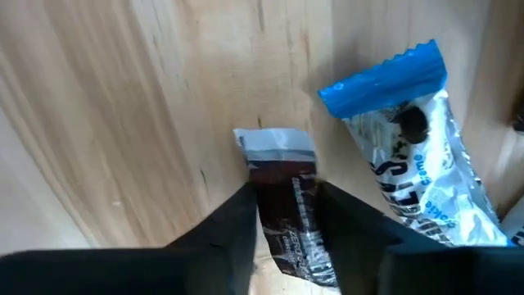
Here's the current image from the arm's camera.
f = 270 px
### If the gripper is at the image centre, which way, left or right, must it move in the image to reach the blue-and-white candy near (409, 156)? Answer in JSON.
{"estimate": "right"}

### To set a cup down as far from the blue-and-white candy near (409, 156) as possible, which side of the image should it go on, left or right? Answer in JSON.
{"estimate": "left"}

